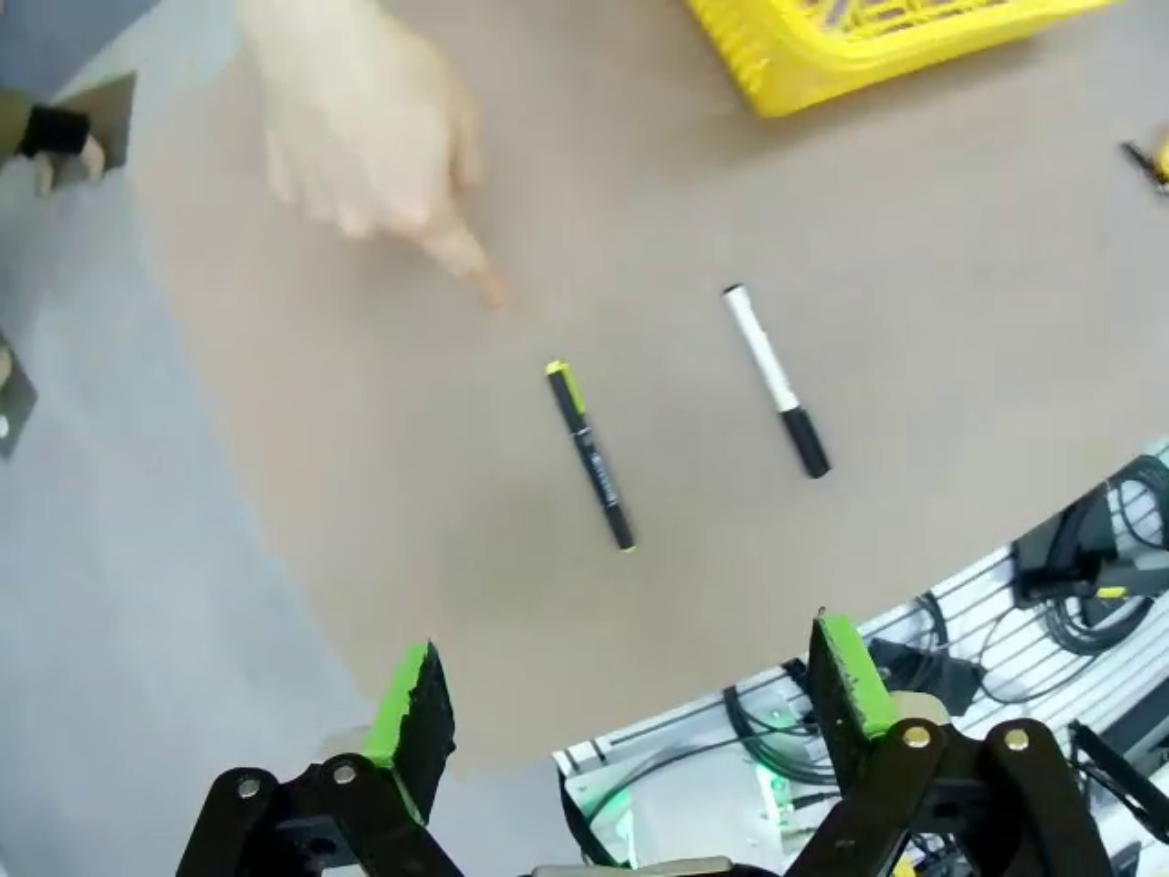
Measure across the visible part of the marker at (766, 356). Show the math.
Actual span ≈ 13.7 cm
Edges: (733, 288), (823, 475)
Span in pixels = √((823 − 733)² + (475 − 288)²) = 208 px
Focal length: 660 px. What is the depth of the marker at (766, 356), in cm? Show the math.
Depth = focal length × actual span / span in pixels = 660 × 13.7 / 208 = 43.5 cm
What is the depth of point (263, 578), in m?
1.437
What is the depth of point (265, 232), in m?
0.427
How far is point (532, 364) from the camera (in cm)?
42.8
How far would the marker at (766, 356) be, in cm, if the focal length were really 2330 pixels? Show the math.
Depth = focal length × actual span / span in pixels = 2330 × 13.7 / 208 = 153.5 cm
